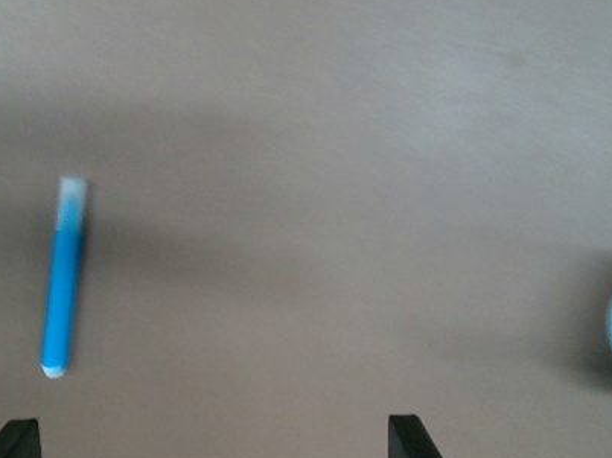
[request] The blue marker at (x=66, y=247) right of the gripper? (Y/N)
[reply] N
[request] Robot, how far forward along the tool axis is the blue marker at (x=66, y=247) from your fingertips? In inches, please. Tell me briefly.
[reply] That'd be 8.3 inches.
